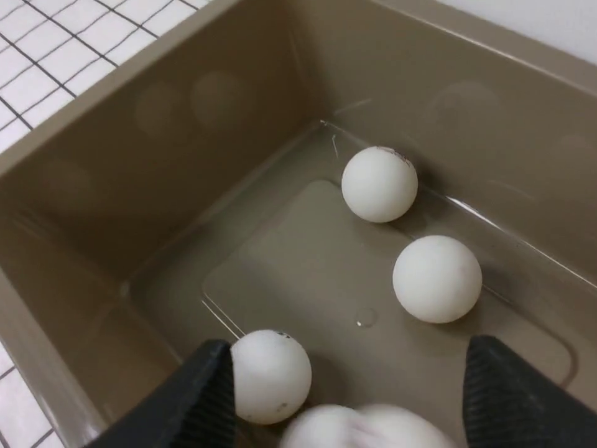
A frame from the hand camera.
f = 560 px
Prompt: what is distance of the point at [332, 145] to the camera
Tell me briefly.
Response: About 13.2 inches.

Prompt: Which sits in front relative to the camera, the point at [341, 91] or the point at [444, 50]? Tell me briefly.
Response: The point at [444, 50] is closer.

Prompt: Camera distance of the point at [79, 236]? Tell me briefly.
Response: 11.4 inches.

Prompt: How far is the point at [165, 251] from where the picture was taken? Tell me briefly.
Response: Roughly 12.6 inches.

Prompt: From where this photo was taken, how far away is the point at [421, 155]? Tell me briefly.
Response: Approximately 11.8 inches.

